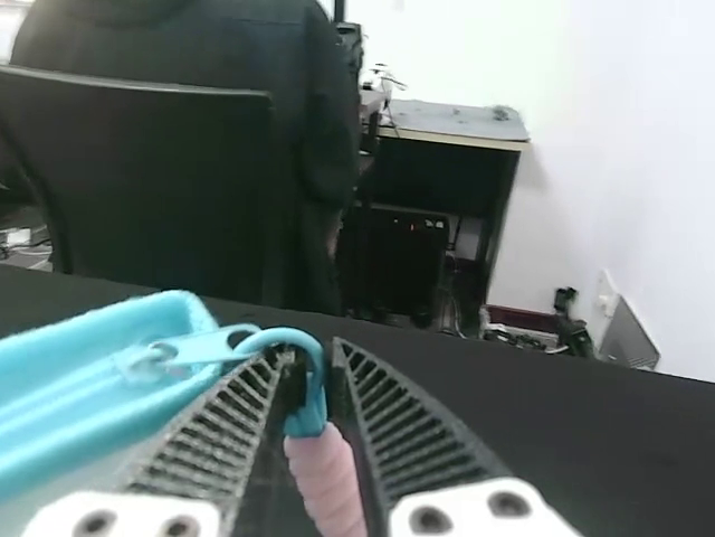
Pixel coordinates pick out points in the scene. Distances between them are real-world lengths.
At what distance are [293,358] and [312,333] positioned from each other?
0.291 metres

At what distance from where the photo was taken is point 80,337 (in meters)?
0.126

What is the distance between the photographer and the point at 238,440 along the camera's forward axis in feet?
0.302

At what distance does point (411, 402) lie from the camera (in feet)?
0.339

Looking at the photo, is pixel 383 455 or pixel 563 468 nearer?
pixel 383 455

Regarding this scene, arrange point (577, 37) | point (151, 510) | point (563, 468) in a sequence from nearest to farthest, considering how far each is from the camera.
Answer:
point (151, 510), point (563, 468), point (577, 37)

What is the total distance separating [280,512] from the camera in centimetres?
28.1

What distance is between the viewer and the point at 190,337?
13.5 cm

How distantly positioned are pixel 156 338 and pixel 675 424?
1.165 ft

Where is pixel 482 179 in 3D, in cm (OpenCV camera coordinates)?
(41.3, -26.3, 159.4)

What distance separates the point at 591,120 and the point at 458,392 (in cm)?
135.6

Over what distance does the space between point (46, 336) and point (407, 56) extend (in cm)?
164.7

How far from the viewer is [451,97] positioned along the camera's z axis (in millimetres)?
1634

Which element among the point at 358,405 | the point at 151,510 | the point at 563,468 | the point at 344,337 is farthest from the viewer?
the point at 344,337

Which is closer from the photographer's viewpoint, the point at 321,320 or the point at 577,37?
the point at 321,320

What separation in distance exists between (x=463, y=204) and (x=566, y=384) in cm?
131.3

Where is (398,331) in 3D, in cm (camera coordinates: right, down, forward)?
(4.0, 5.7, 42.2)

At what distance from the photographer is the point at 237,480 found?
0.082 meters

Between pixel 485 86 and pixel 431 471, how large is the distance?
5.450ft

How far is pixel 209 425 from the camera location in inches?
3.77

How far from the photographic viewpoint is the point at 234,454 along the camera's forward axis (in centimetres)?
8.8

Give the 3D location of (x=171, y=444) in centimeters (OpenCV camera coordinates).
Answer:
(-3.2, 3.2, 9.0)

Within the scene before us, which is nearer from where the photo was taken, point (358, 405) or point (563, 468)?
point (358, 405)
